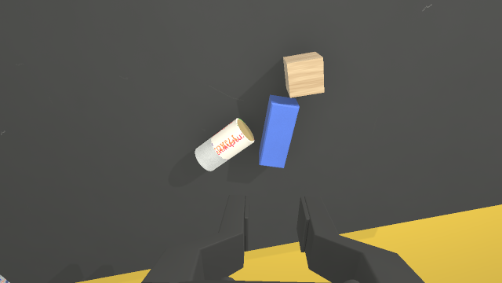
By how much, and which way, is the block at pixel (303, 74) off to the side of the gripper?
a. right 26 mm b. left 26 mm
a
Please give the horizontal and the vertical move that line up the jaws with the block at pixel (278, 130). Give it in mm. No need to be exact.
Right 10 mm, up 1 mm
Is point (132, 137) right of the gripper or left of it?
a. left b. right
a
How far does the battery at pixel (224, 145) sit from the gripper fingertips?
a. 175 mm b. 102 mm
b
In order to align with point (227, 178), should the arm translate left or right?
a. left b. right
a
